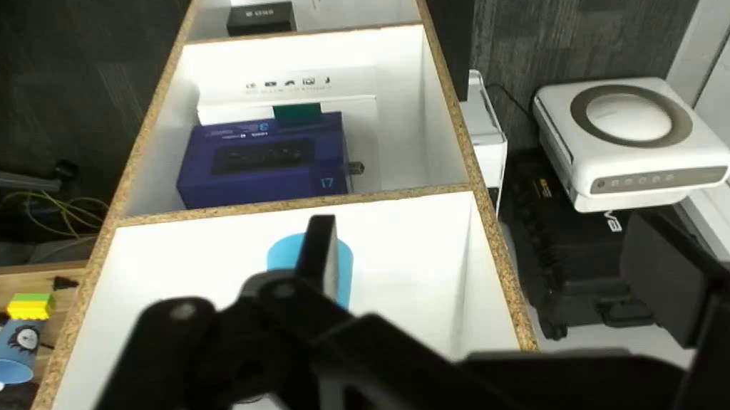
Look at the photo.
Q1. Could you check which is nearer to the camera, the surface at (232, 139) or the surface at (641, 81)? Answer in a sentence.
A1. When the surface at (232, 139) and the surface at (641, 81) are compared by distance to the camera, the closer is the surface at (232, 139).

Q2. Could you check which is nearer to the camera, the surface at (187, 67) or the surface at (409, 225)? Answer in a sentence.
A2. When the surface at (187, 67) and the surface at (409, 225) are compared by distance to the camera, the closer is the surface at (409, 225).

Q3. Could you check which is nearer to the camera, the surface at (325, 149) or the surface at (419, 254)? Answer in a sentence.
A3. When the surface at (325, 149) and the surface at (419, 254) are compared by distance to the camera, the closer is the surface at (419, 254).

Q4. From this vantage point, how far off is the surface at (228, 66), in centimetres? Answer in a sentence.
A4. The camera sees the surface at (228, 66) at a depth of 61.8 centimeters.

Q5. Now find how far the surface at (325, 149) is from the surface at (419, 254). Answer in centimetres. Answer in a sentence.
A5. The Euclidean distance from the surface at (419, 254) to the surface at (325, 149) measures 17.8 centimeters.

